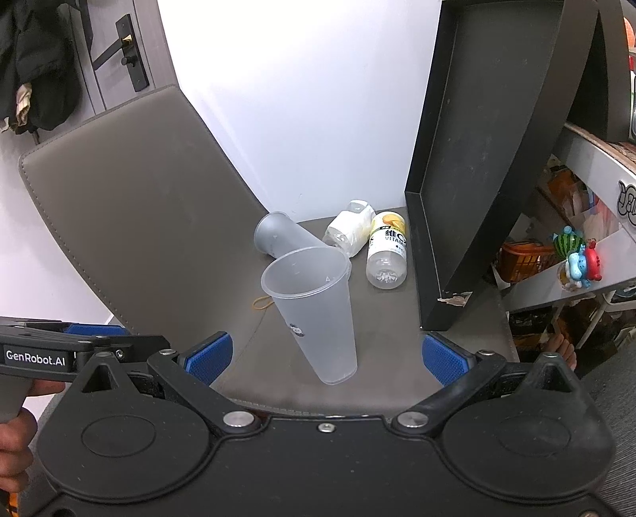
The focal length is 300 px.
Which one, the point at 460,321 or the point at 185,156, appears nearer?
the point at 460,321

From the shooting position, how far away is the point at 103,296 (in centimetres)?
25.1

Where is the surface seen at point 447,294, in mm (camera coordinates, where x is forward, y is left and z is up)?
(271, -118, -17)

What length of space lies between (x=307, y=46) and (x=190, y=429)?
19.74 inches

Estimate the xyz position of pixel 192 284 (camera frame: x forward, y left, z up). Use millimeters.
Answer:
(386, 186, -11)

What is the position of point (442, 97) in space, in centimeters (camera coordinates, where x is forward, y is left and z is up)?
(38.2, -18.6, 28.5)

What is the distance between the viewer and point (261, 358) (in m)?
0.357

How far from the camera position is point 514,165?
17.1cm

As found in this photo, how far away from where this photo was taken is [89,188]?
246mm

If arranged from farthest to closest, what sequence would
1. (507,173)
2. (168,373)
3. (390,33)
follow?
1. (390,33)
2. (507,173)
3. (168,373)

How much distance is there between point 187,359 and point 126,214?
301 mm

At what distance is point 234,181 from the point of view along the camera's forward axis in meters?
0.510

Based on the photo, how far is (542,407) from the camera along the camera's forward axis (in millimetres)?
53

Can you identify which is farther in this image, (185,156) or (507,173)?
(185,156)

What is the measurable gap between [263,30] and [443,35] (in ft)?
0.913

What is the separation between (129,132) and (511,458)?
459 millimetres

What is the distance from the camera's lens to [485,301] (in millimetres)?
351

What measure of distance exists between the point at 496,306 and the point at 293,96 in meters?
0.453

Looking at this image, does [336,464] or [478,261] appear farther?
[478,261]

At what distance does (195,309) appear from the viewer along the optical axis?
1.247ft

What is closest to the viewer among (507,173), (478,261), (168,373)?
(168,373)

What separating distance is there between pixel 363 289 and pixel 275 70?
15.10 inches

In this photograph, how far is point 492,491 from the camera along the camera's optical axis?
0.035m
